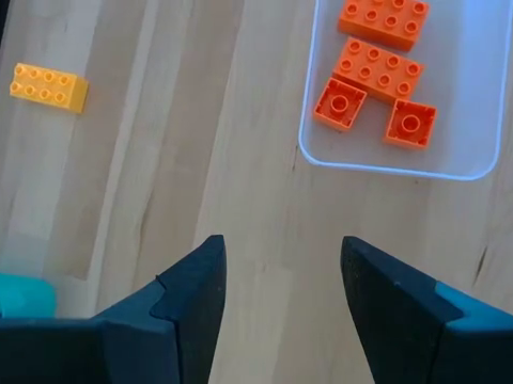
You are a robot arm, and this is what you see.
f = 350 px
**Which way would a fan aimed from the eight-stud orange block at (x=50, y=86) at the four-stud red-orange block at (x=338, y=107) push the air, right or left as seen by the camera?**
Right.

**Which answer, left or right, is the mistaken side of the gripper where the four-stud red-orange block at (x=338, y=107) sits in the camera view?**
Left.

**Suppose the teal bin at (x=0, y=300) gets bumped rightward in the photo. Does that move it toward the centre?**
Yes.

